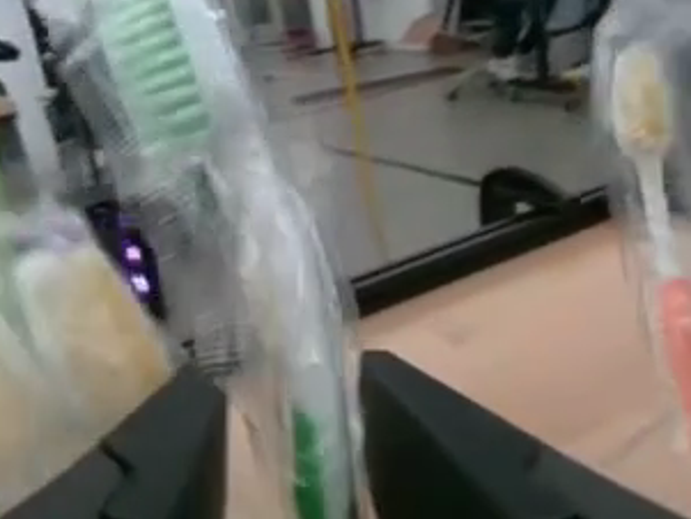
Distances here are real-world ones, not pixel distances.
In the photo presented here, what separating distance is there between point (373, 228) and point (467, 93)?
2502mm

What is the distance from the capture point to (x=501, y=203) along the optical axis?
56.7 cm

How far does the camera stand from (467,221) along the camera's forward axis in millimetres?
2995

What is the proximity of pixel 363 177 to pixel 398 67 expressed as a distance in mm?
2186

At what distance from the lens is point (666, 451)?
32.2 cm

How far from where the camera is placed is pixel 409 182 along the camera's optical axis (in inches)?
139.11

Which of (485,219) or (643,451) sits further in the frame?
(485,219)

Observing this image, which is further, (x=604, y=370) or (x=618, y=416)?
(x=604, y=370)

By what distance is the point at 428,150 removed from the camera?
13.101 feet

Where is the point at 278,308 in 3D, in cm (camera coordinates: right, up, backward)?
(-0.9, -0.7, -10.1)

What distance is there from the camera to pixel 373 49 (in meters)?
5.89

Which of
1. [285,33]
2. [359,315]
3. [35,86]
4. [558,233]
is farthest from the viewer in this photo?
[285,33]

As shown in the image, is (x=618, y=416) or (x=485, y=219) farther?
(x=485, y=219)

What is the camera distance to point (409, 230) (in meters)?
2.96

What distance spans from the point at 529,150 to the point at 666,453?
353.5 centimetres

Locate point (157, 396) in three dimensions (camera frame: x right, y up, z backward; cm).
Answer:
(-2.2, -1.6, -8.6)

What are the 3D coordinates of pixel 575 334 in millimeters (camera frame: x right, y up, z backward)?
(118, -39, -418)

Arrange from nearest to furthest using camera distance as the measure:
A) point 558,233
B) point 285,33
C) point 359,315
point 359,315 → point 558,233 → point 285,33

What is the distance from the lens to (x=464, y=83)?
532.2 centimetres

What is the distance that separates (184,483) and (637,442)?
0.983 feet

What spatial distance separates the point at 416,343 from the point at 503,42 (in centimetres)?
485.0

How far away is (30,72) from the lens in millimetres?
3389
